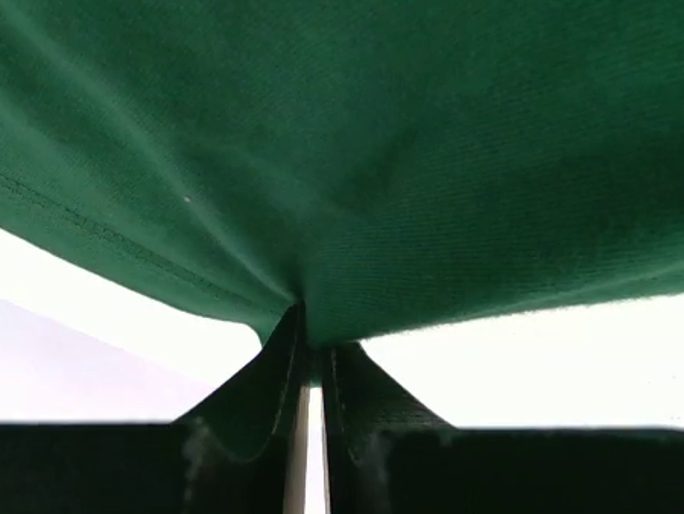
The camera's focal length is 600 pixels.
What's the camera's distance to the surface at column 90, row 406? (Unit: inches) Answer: I'd say 12.1 in.
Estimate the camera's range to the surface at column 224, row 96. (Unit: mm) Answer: I'd estimate 95 mm.
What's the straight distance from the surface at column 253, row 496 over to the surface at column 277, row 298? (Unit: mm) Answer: 100 mm or so.
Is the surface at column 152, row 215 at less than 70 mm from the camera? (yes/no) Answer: No
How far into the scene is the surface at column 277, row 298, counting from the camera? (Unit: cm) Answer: I'd estimate 14.2 cm.
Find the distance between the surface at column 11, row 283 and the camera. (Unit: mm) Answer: Roughly 226 mm.
